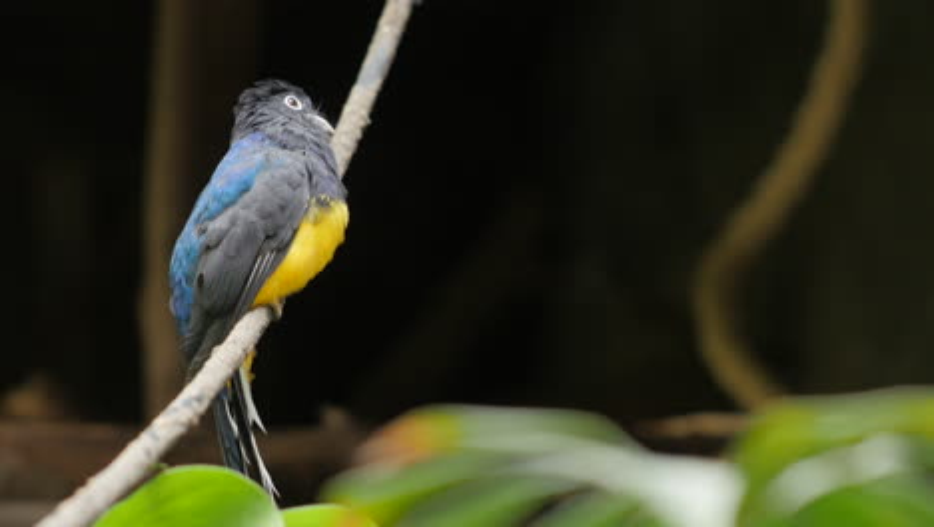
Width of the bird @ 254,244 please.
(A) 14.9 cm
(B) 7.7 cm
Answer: B
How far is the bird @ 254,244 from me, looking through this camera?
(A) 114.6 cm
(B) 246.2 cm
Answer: A
